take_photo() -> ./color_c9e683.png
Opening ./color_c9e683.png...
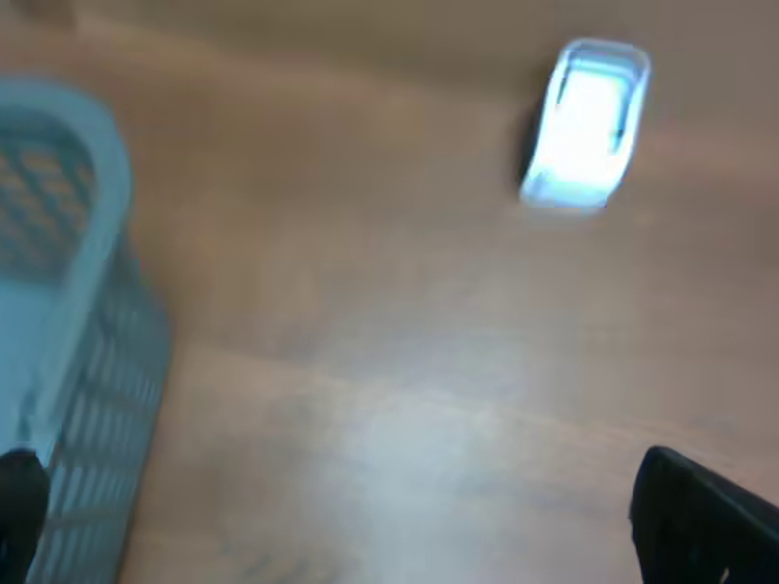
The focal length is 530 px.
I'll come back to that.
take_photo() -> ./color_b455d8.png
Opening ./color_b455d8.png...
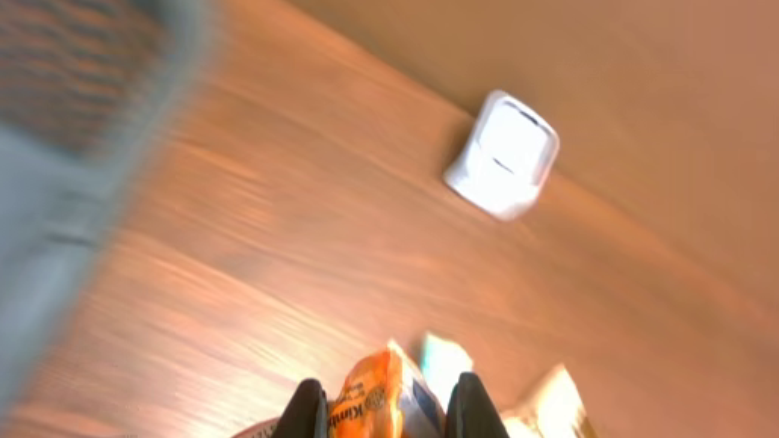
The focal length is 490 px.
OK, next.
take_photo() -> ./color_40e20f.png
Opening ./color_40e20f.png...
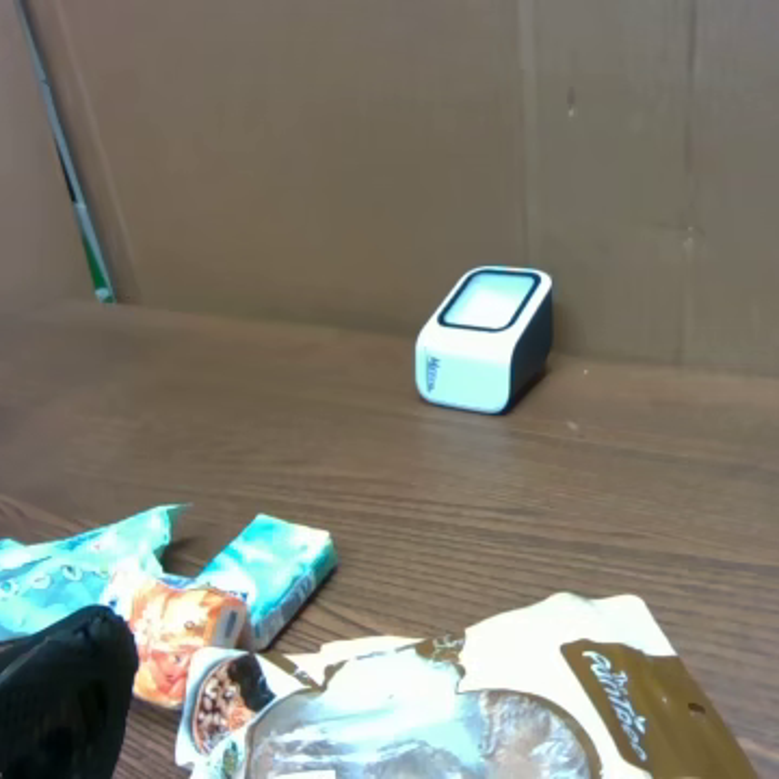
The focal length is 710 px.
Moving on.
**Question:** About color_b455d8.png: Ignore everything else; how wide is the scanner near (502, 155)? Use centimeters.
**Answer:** around 11.5 centimeters

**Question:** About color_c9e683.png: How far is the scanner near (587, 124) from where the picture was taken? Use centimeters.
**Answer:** around 52.0 centimeters

